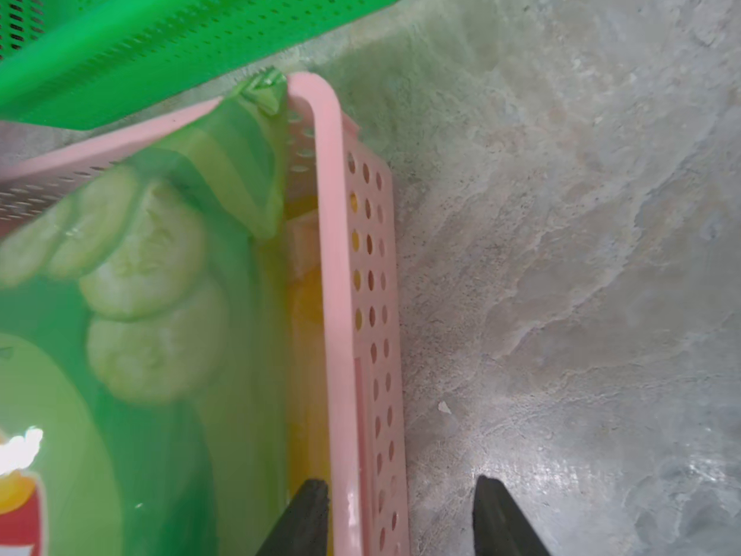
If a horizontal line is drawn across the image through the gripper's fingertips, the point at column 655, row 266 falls above it.
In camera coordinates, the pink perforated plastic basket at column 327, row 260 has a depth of 127 mm.
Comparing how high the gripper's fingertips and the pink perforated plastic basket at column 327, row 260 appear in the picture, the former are lower.
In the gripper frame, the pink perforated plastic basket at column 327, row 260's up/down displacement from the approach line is 33 mm up.
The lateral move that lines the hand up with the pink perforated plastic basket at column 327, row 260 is 24 mm to the left.
